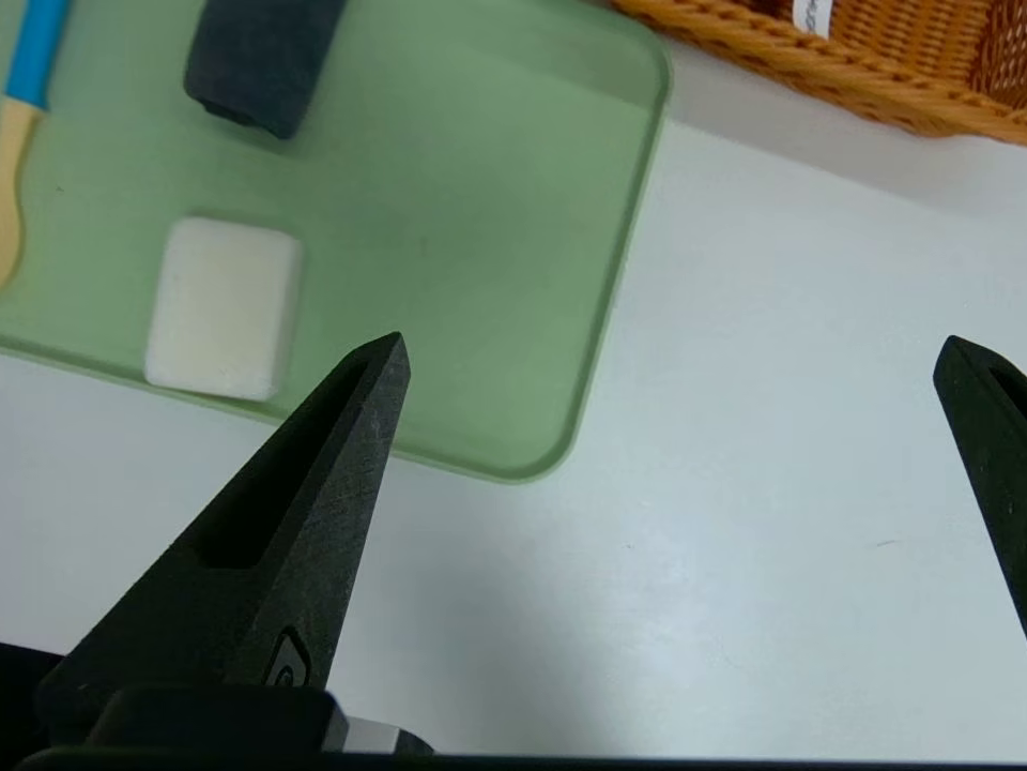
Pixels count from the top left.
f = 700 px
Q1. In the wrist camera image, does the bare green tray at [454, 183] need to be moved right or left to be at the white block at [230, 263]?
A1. Left

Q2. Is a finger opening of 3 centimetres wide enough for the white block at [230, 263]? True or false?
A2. False

